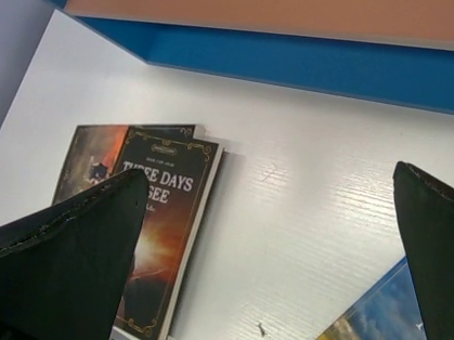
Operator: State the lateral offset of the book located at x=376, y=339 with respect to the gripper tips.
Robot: 8.0 cm right
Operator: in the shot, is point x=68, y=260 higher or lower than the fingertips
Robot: lower
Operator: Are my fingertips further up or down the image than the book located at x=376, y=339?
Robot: up
